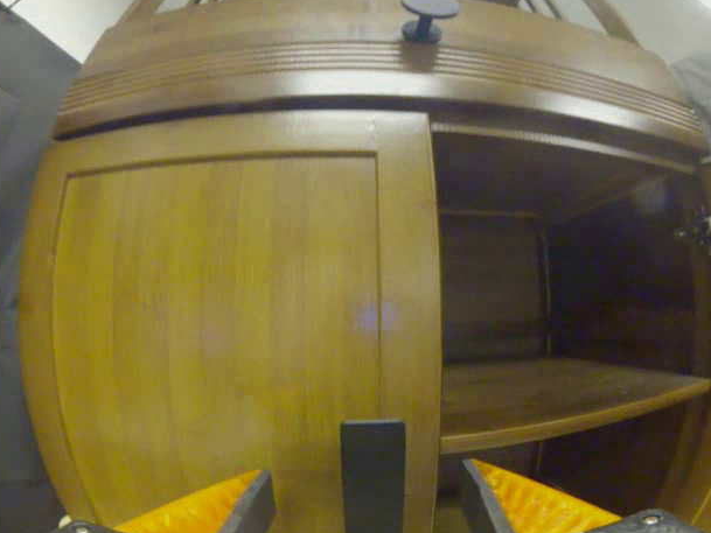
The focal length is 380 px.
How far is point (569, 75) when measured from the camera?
0.204 meters

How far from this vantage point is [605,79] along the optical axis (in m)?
0.207

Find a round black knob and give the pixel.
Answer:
(429,8)

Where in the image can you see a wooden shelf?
(560, 397)

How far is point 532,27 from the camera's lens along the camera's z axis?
21.3cm

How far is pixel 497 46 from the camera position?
8.00 inches

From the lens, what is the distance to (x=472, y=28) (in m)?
0.206
